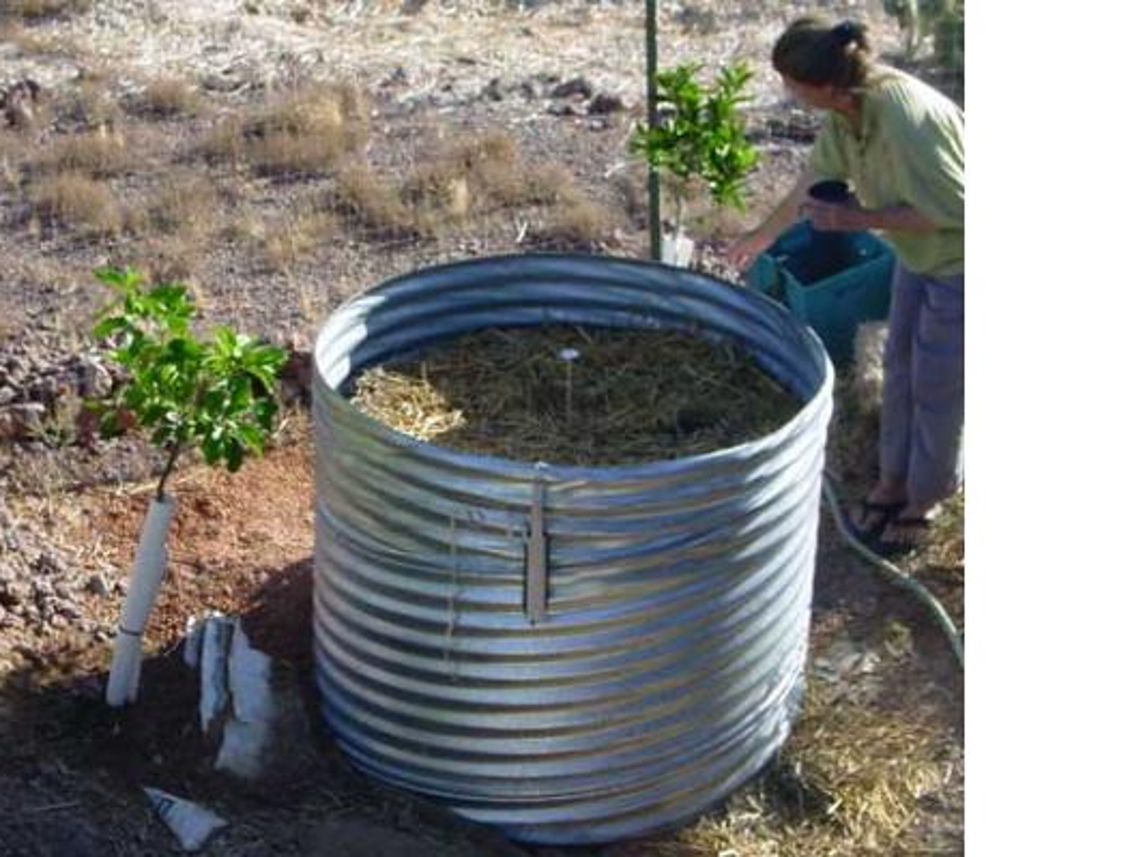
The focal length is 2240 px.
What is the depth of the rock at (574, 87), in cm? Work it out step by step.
Edges: (551, 92), (593, 91)
True span ≈ 17.6 cm
Apparent span = √((593 - 551)² + (92 - 91)²) = 42 px
Distance = focal length · true span / apparent span = 2240 · 17.6 / 42 = 938.7 cm
